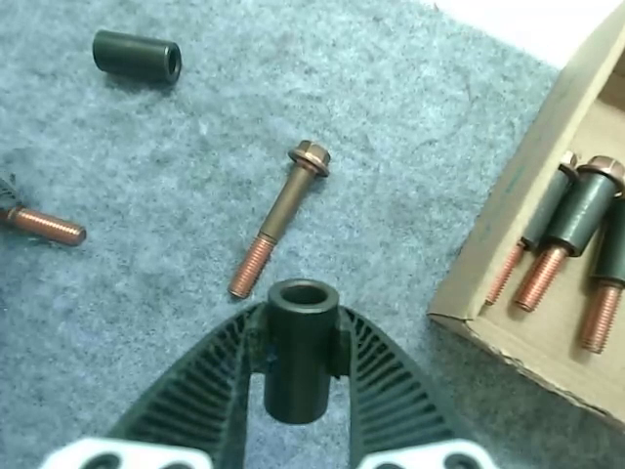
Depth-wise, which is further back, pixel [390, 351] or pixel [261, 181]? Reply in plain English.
Looking at pixel [390, 351] and pixel [261, 181], the one further back is pixel [261, 181].
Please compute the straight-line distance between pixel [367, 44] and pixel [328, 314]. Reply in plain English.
The distance from pixel [367, 44] to pixel [328, 314] is 0.152 metres.
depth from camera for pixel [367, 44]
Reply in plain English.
The depth of pixel [367, 44] is 0.217 metres.
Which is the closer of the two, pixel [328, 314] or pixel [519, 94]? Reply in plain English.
Looking at pixel [328, 314] and pixel [519, 94], the camera sits closer to pixel [328, 314].
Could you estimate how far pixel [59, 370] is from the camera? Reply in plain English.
From the lens, pixel [59, 370] is about 0.190 metres away.
